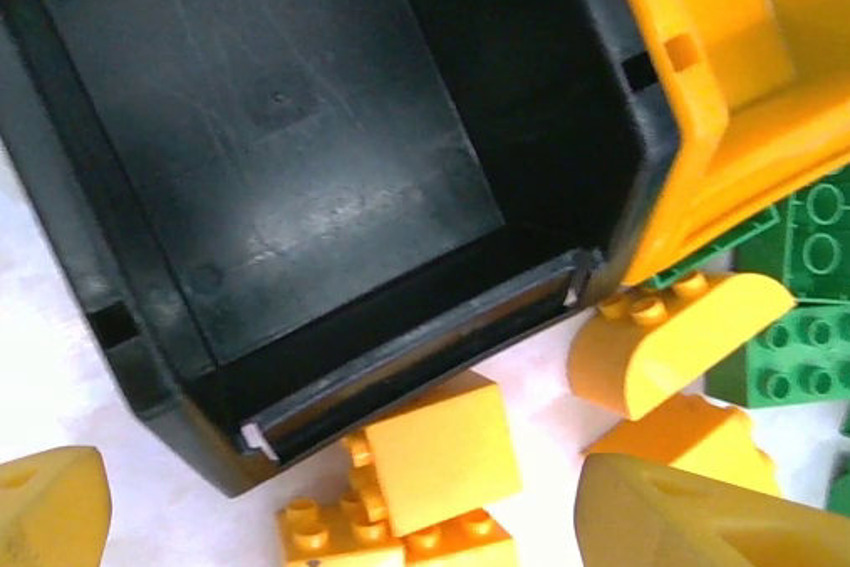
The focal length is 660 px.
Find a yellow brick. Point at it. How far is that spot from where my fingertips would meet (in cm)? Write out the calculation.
Where the fingertips would meet: at (343, 484), depth ≈ 9.4 cm
Yellow brick: at (436, 460), depth ≈ 17.6 cm
Ahead = object depth - fingertip depth = 17.6 - 9.4 = 8.2 cm
Right of the fingertips ≈ 2.6 cm
Down from the fingertips ≈ 2.4 cm
Distance = √(ahead² + right² + down²) = √(8.2² + 2.6² + 2.4²) = 8.9 cm
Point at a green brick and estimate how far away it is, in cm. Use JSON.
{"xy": [824, 351], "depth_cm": 21.3}
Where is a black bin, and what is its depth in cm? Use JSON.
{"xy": [324, 96], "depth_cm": 19.7}
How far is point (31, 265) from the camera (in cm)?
18.5
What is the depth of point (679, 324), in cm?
18.9
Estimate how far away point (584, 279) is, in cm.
17.1
